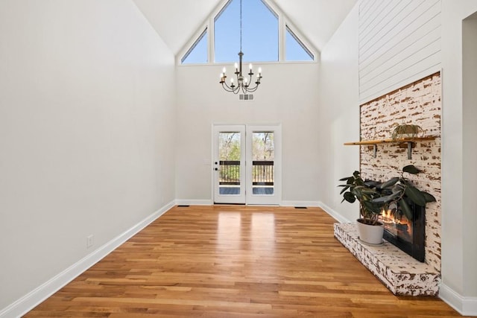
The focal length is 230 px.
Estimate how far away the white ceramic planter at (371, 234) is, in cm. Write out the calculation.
Edges: (357, 229), (383, 229)
Physical span ≈ 32.0 cm
Span in pixels = 383 - 357 = 26 px
Depth = focal length × physical span / span in pixels = 230 × 32.0 / 26 = 283.1 cm
